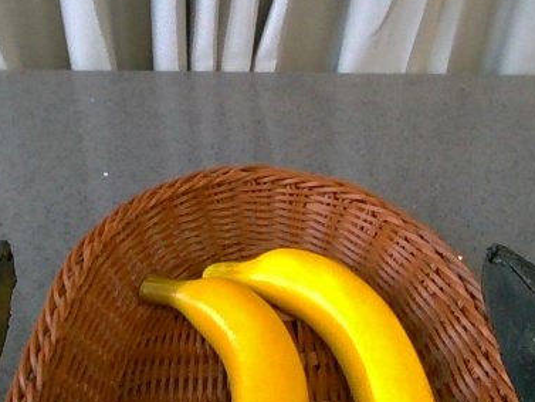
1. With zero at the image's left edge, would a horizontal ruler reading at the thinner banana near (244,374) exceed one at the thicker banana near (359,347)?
no
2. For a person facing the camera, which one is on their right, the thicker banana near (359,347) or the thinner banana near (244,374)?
the thinner banana
